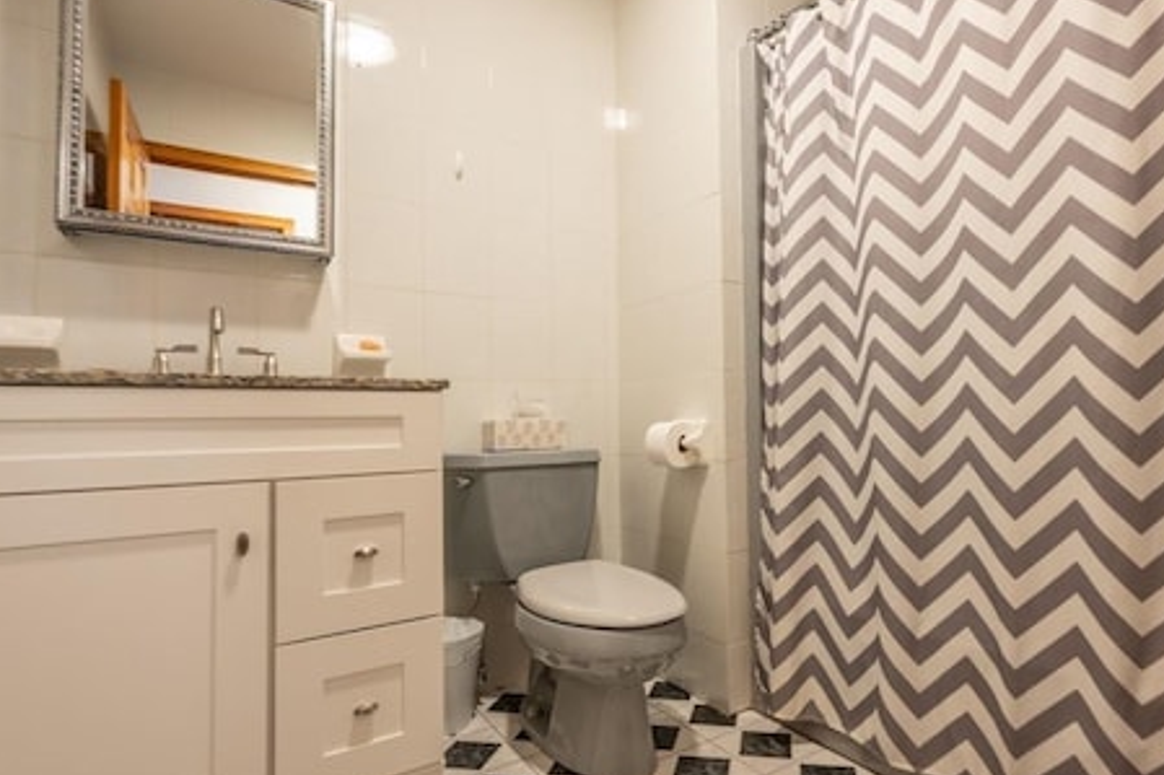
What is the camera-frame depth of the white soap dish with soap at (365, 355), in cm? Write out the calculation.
Opposite edges: (333, 355), (391, 355)
Real size across the line of sight ≈ 13.8 cm
Size in pixels = 391 - 333 = 58 px
Focal length ≈ 670 px
Depth = focal length * real size / size in pixels = 670 * 13.8 / 58 = 159.4 cm
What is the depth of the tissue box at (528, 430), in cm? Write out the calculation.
Opposite edges: (480, 433), (564, 430)
Real size across the line of sight ≈ 22.7 cm
Size in pixels = sqrt((564 - 480)^2 + (433 - 430)^2) = 84 px
Depth = focal length * real size / size in pixels = 670 * 22.7 / 84 = 181.1 cm
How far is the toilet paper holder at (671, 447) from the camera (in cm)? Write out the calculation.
Opposite edges: (643, 445), (704, 445)
Real size across the line of sight ≈ 15.8 cm
Size in pixels = 704 - 643 = 61 px
Depth = focal length * real size / size in pixels = 670 * 15.8 / 61 = 173.5 cm
